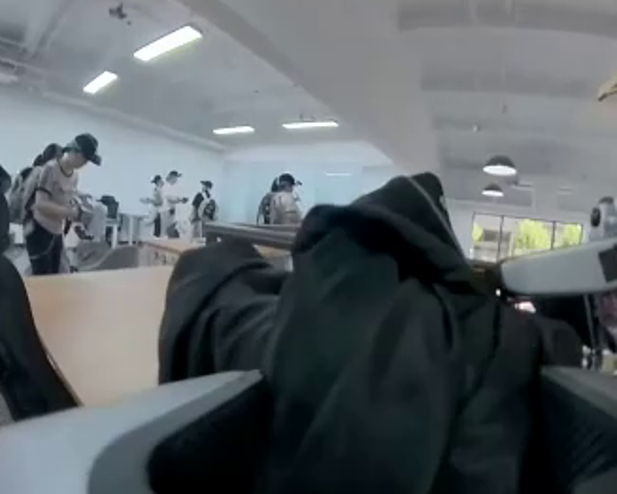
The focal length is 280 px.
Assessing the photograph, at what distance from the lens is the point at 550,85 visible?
114.64 inches

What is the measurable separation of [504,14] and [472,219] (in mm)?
4587

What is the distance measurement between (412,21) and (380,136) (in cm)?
155.4

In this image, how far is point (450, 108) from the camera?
14.939ft

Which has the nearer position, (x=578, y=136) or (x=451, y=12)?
(x=451, y=12)

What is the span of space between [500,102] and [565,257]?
5375 millimetres

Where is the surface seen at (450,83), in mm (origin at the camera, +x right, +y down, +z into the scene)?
(2169, -2731, 3838)

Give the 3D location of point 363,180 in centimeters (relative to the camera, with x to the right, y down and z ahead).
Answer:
(111.8, -143.0, 588.5)

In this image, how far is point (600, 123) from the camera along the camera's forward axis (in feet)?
10.158

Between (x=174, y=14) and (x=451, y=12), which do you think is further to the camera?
(x=174, y=14)

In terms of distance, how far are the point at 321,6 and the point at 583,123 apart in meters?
5.183

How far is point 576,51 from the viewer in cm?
209.2

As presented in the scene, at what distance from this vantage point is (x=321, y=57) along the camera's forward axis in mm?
2048

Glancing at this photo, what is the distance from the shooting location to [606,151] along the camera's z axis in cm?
376.1

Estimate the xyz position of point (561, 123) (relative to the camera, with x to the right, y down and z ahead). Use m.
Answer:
(4.598, -2.406, 3.660)

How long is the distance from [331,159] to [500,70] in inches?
152.03

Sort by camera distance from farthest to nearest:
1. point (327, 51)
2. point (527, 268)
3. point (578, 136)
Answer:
point (578, 136) > point (327, 51) > point (527, 268)

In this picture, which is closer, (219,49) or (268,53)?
(268,53)

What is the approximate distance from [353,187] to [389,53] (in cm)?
311.9

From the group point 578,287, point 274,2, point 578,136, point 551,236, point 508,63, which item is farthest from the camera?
point 551,236

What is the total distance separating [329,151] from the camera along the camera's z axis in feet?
20.237

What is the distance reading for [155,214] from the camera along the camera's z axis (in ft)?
18.848

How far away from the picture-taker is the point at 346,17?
2.123m
